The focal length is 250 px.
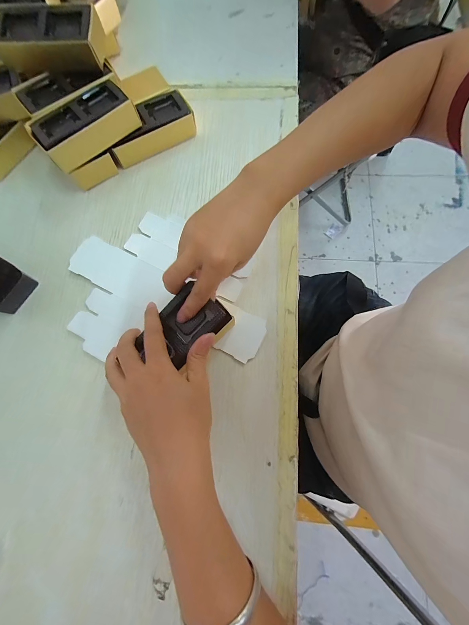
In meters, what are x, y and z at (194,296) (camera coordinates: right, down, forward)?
(-0.035, -0.014, 0.217)

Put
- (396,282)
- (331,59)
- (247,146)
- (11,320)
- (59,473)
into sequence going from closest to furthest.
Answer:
(59,473)
(11,320)
(247,146)
(331,59)
(396,282)

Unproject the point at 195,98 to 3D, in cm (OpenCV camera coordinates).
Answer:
(-5.9, -32.2, 37.0)

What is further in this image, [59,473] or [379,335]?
[379,335]

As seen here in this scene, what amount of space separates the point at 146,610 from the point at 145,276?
12.59 inches

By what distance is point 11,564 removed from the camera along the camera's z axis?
22.0 cm

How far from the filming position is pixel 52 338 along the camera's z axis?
0.286 m

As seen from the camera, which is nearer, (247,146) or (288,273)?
(288,273)

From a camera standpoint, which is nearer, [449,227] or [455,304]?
[455,304]

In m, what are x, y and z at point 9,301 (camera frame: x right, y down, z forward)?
(-0.264, -0.013, 0.288)

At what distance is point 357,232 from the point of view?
1096mm

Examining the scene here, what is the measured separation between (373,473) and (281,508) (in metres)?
0.092

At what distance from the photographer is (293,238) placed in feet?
0.991

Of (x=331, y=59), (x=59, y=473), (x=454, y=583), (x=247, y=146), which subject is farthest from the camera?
(x=331, y=59)

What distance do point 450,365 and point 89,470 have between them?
0.329 meters

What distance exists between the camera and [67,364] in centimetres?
27.8

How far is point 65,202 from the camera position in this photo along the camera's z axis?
0.335 metres

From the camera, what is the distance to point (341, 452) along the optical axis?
0.284m

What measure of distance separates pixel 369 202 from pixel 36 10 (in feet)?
3.963

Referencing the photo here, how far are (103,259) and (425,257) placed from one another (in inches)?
48.80

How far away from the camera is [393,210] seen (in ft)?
3.677

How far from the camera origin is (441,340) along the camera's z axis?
0.603 feet

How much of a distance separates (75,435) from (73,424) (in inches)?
0.48
